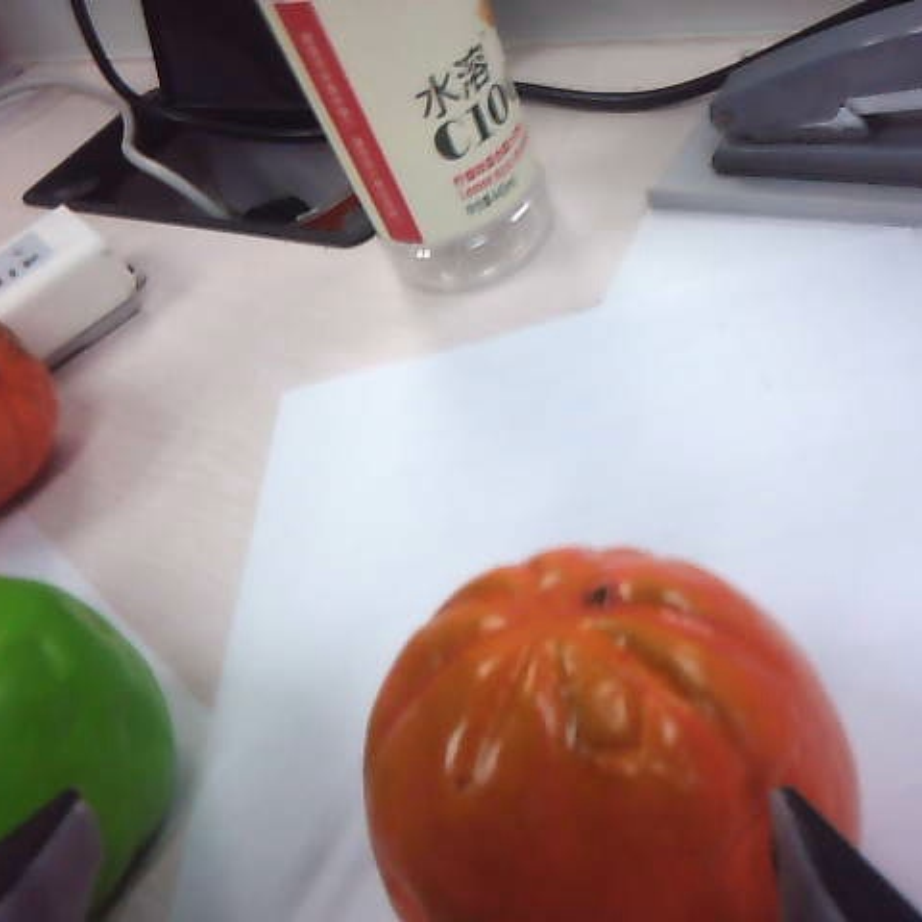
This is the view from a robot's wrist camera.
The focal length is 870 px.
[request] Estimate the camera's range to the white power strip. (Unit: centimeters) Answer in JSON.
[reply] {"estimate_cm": 34.7}
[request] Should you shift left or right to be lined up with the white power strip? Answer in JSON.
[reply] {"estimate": "left"}
